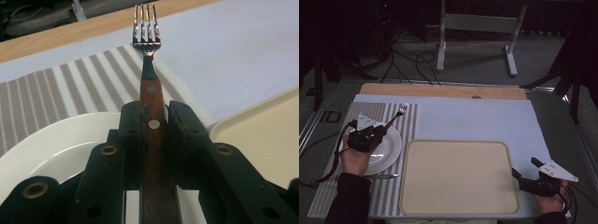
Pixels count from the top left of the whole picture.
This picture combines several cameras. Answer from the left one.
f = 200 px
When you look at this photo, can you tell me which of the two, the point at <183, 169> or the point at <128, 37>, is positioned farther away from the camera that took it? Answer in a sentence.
That's the point at <128, 37>.

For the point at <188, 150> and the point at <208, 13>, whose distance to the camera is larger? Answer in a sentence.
That's the point at <208, 13>.

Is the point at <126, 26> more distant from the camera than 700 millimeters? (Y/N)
N.

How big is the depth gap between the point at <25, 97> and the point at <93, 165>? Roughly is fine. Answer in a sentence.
That's about 191 millimeters.

